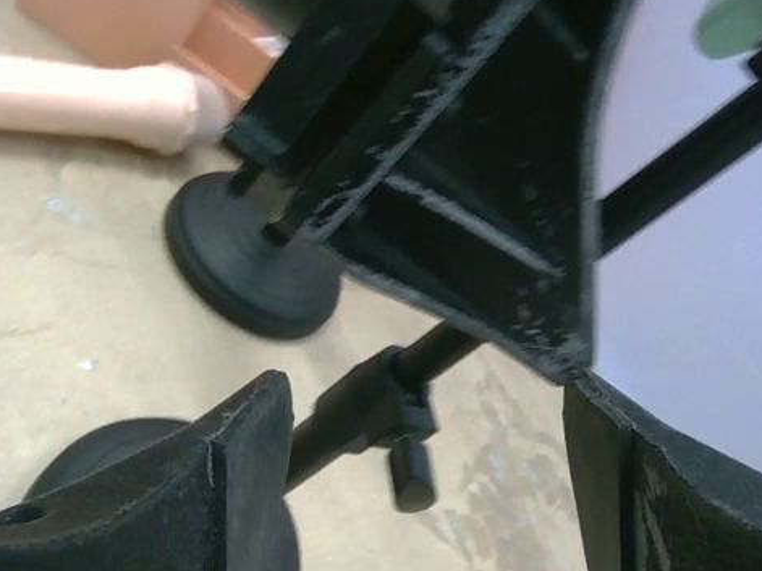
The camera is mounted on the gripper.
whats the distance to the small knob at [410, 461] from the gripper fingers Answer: 4.5 centimeters.
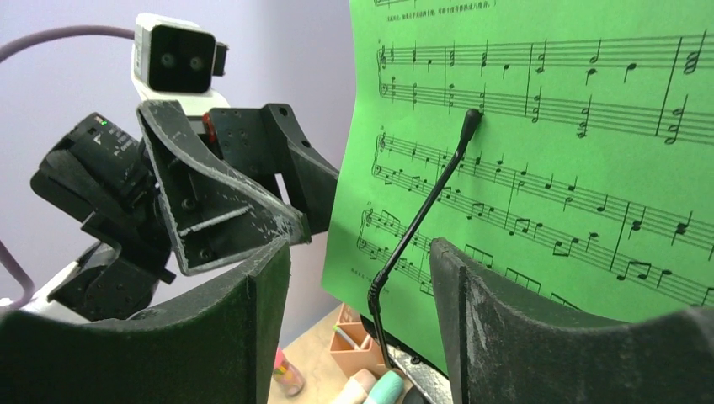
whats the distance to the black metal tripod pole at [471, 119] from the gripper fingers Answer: 7.1 centimeters.
